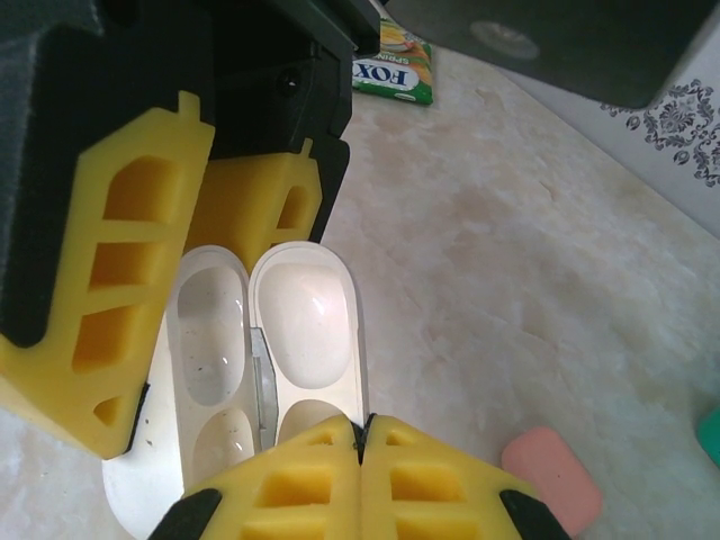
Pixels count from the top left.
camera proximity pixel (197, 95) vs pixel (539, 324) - pixel (197, 95)
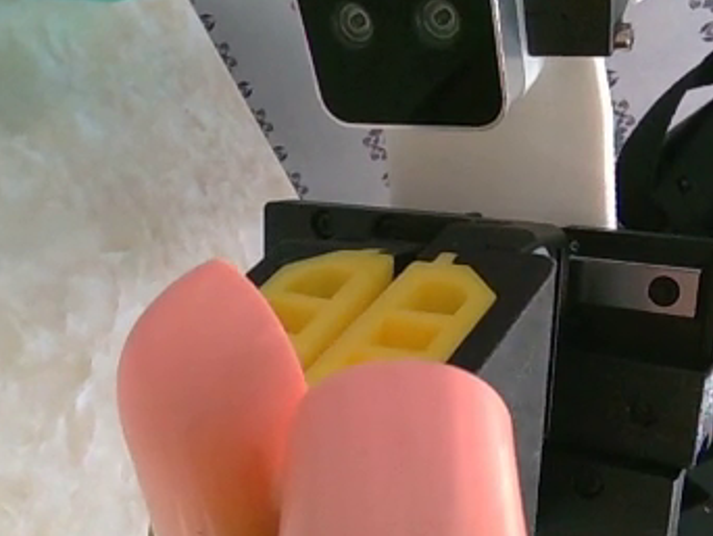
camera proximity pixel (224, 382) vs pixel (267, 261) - pixel (224, 382)
